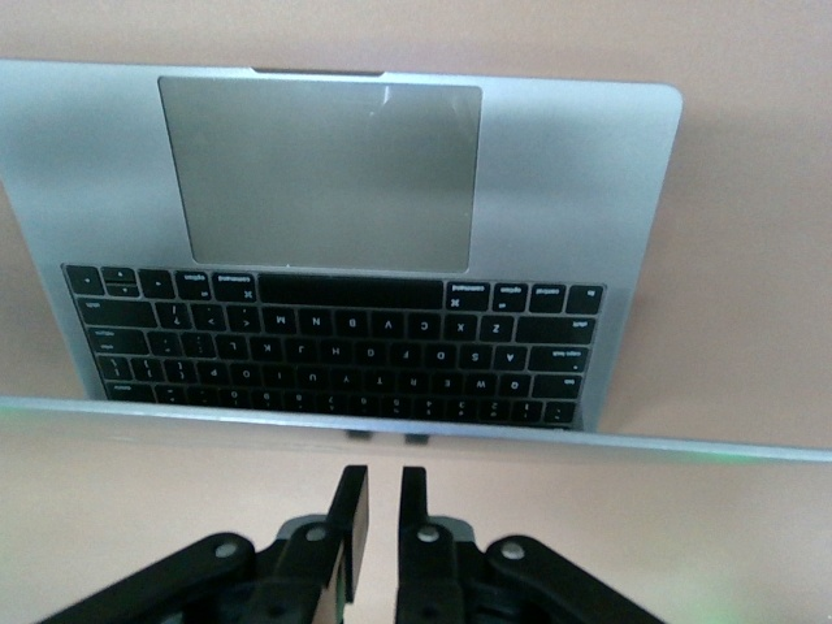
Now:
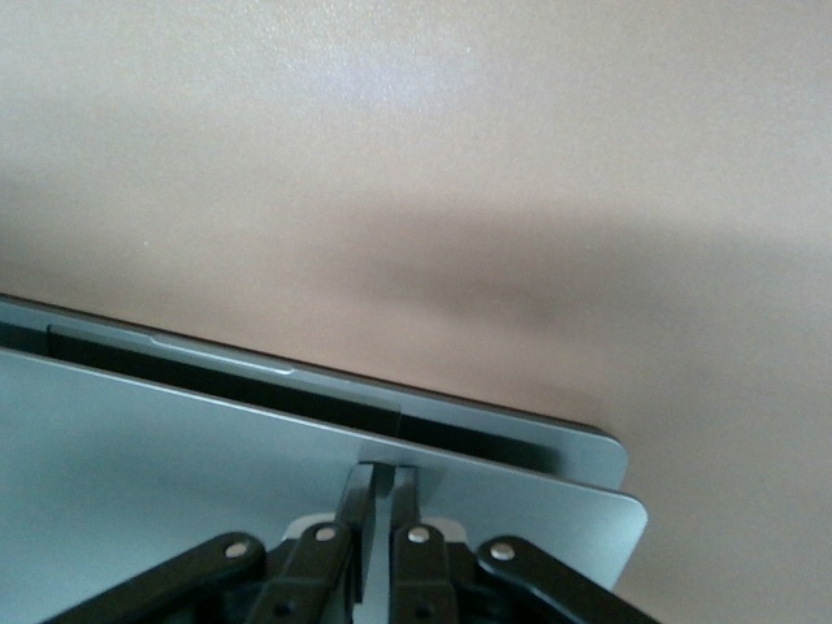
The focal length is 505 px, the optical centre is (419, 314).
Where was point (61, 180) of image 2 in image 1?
out of view
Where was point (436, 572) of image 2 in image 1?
on the gripper
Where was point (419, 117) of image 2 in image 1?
out of view
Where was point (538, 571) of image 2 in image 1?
on the gripper
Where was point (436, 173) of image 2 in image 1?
out of view
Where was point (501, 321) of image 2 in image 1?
out of view
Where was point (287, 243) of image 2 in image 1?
out of view
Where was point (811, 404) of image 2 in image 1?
out of view
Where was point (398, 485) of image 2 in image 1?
on the gripper
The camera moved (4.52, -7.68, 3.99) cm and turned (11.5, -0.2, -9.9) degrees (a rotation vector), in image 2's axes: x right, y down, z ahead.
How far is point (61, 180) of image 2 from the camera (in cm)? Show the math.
Match in image 1: out of view, so can't triangulate
Estimated depth: about 17.6 cm
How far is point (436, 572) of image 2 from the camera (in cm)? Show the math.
Match in image 1: it moves with the camera, so can't triangulate
Estimated depth: about 10.0 cm
